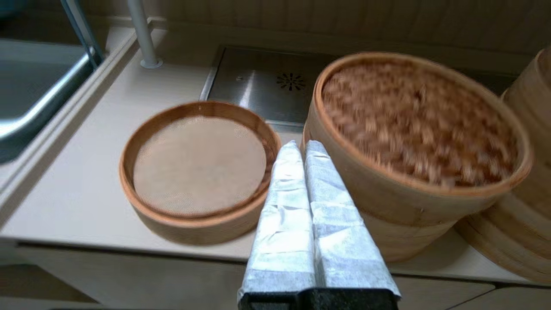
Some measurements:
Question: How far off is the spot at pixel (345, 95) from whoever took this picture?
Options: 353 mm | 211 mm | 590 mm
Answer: 353 mm

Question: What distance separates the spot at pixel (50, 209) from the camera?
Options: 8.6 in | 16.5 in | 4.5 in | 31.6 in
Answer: 16.5 in

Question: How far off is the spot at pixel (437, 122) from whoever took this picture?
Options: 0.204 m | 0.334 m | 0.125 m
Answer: 0.334 m

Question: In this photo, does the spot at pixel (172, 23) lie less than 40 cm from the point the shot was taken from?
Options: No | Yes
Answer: No

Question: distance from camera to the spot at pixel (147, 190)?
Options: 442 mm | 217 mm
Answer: 442 mm

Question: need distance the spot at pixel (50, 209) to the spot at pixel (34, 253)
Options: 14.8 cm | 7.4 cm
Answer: 7.4 cm

